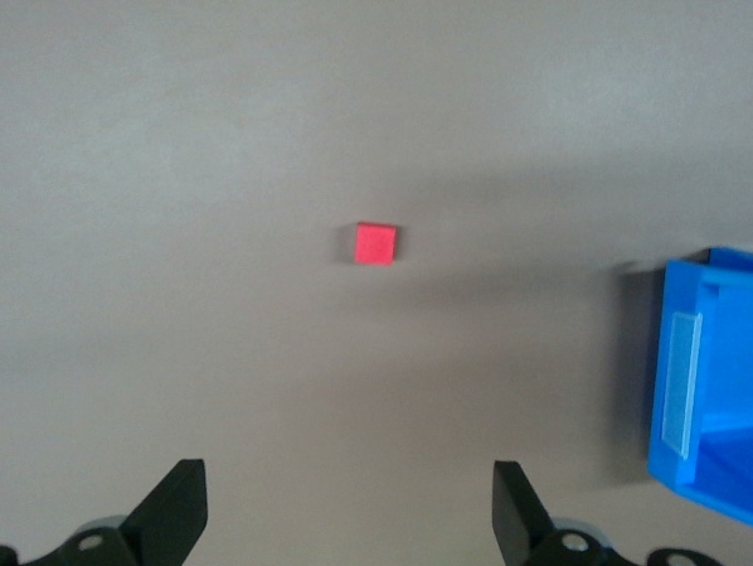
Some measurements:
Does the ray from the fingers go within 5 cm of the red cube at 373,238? No.
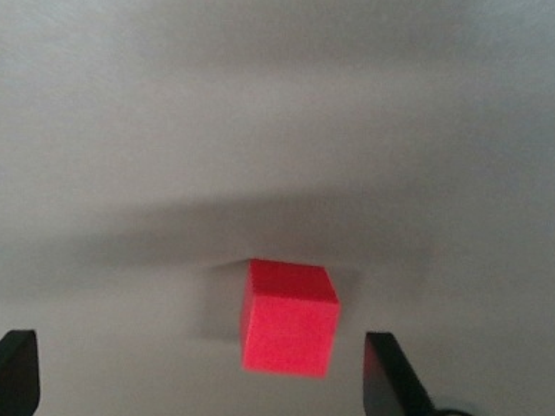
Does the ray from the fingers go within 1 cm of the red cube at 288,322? No.
